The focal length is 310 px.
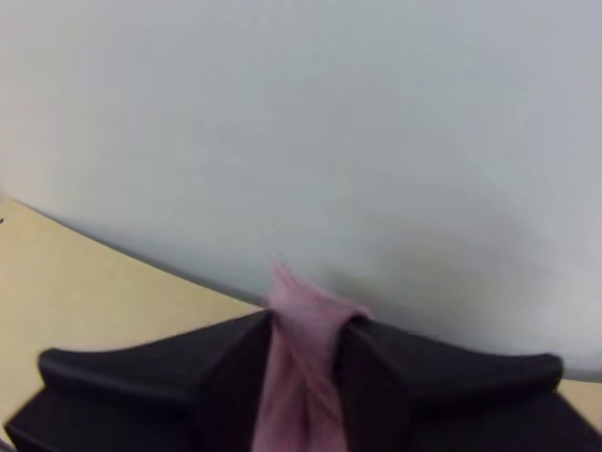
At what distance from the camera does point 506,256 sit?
0.565 feet

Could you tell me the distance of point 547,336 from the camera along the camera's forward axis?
8.78 inches

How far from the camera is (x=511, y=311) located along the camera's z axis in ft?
0.678

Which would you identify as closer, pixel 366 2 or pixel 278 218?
pixel 366 2

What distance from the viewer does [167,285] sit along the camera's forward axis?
210 mm

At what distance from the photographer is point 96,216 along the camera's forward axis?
21.1 centimetres

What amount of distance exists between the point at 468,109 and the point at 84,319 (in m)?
0.262

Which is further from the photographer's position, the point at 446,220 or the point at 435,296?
the point at 435,296

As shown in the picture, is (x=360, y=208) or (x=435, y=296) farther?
(x=435, y=296)

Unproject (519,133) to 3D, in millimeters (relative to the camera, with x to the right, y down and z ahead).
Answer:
(106, -46, 120)

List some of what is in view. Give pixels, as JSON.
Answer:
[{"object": "t-shirt", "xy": [306, 386]}]

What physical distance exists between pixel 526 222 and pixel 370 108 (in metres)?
0.117

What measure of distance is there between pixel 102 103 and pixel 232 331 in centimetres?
15.4

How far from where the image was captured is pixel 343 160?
15.1cm

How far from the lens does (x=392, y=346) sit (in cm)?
6.4

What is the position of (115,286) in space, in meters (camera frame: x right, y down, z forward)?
(-0.136, 0.043, 0.198)

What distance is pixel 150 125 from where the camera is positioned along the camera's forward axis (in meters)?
0.151

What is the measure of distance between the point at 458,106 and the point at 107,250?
9.94 inches
